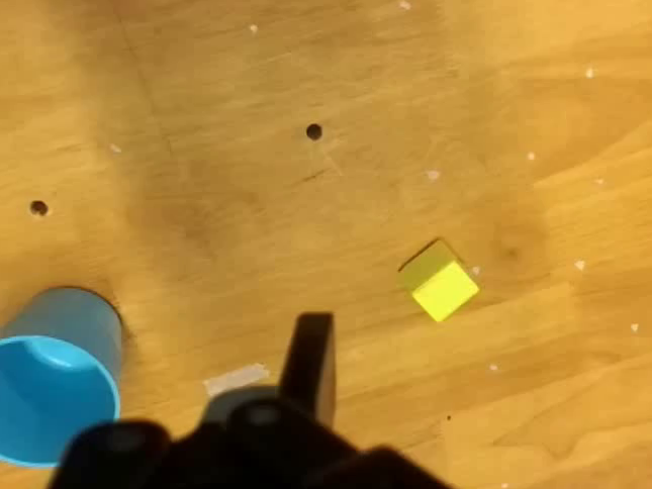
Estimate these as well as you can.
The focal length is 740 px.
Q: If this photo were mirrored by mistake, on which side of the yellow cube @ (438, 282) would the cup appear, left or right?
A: Right.
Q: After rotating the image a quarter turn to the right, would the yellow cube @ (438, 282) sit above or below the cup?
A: Below.
